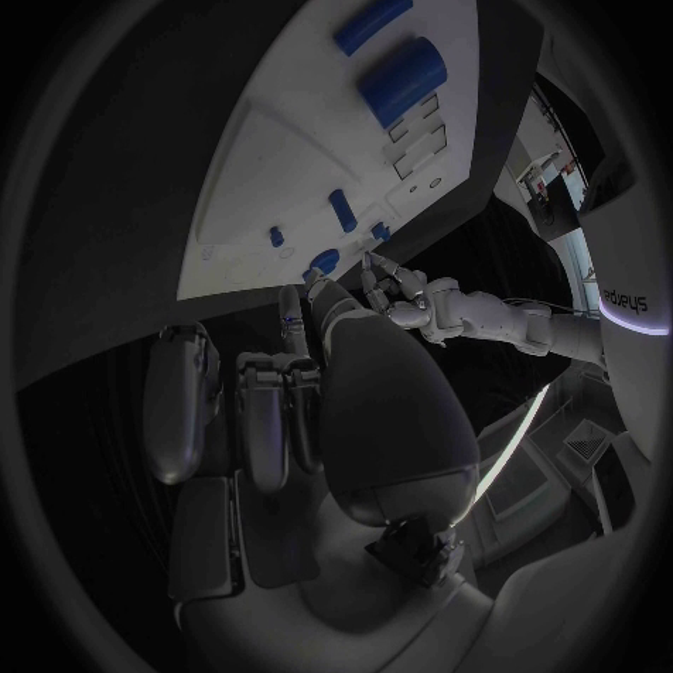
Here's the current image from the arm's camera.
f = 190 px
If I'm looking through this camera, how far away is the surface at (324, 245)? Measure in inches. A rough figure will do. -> 11 in
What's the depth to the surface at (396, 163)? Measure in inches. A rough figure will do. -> 6 in
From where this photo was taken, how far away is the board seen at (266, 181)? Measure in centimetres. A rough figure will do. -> 12 cm
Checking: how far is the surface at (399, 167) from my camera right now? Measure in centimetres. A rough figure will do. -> 17 cm
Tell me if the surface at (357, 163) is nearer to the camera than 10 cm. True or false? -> False
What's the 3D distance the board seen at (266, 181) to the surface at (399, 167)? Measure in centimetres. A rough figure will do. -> 14 cm
